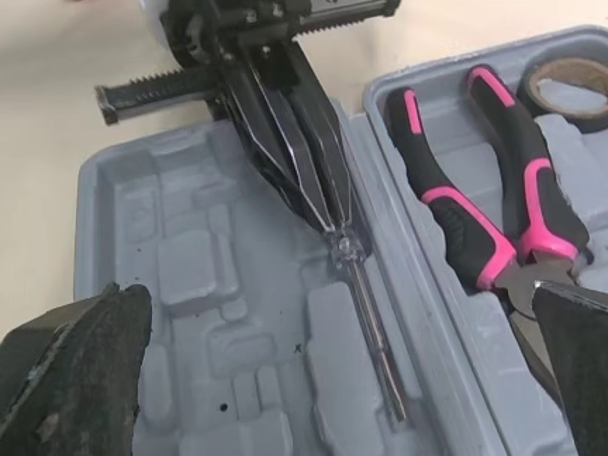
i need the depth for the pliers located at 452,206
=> Around 0.202 metres
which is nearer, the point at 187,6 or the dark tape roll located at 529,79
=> The point at 187,6
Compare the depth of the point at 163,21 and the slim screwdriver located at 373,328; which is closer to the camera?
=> The slim screwdriver located at 373,328
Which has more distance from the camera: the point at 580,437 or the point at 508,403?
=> The point at 508,403
